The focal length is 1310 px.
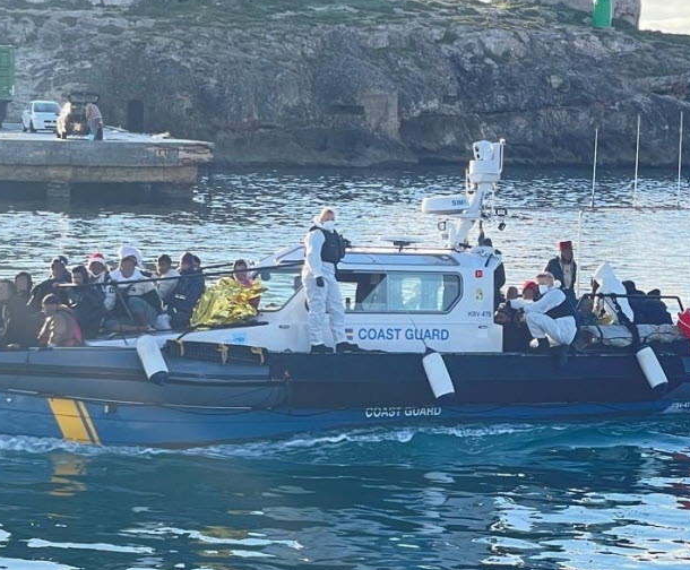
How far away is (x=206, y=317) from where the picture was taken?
59.4 ft

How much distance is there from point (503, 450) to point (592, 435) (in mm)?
1617

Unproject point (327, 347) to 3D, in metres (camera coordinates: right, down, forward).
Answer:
(-0.24, 0.85, 17.64)

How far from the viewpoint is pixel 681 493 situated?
54.6 ft

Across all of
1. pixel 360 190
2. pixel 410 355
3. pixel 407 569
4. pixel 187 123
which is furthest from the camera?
pixel 187 123

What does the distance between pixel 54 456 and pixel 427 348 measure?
523 cm

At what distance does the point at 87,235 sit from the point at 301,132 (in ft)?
124

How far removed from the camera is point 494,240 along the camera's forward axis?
39.9 metres

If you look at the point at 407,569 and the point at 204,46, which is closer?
the point at 407,569

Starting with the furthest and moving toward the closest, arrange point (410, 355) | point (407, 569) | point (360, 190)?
point (360, 190) > point (410, 355) > point (407, 569)

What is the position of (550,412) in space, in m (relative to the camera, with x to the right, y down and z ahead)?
(2.96, 1.83, 18.85)

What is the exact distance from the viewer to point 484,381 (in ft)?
59.9

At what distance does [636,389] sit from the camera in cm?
1913

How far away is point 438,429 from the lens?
18.4 metres

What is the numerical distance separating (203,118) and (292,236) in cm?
3347

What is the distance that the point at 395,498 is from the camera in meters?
15.9

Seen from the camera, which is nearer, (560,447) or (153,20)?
(560,447)

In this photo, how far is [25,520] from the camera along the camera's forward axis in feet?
48.2

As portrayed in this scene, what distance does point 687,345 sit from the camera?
1975 centimetres

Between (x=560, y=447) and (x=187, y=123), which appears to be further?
(x=187, y=123)

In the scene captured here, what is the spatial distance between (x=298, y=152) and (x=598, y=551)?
2427 inches

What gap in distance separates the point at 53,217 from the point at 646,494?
29733 mm

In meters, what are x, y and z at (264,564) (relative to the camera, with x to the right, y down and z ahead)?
(-0.84, 2.91, 13.62)
